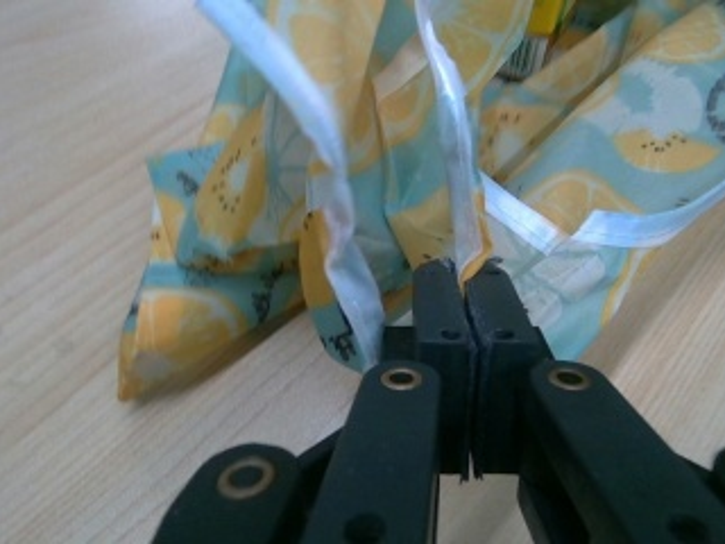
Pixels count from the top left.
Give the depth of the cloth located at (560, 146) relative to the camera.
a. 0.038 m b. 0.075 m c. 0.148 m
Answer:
c
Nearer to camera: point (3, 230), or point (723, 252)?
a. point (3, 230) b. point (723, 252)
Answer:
b
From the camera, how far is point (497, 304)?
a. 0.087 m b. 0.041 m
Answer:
a
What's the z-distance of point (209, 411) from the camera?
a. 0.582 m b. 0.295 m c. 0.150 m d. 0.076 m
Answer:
c
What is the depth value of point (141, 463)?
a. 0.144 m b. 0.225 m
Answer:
a
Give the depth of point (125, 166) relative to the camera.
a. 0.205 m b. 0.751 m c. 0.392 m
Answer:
a
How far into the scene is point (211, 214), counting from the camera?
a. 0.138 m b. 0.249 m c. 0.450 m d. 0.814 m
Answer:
a
